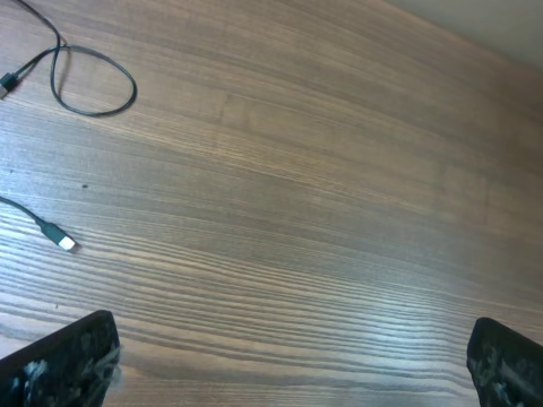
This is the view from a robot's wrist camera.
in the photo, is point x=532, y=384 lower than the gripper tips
yes
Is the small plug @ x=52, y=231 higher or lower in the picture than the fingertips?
higher
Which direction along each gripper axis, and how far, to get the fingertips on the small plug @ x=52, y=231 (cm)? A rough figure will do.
27 centimeters to the left / 13 centimeters down / 27 centimeters forward
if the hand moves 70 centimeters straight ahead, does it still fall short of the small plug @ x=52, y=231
no
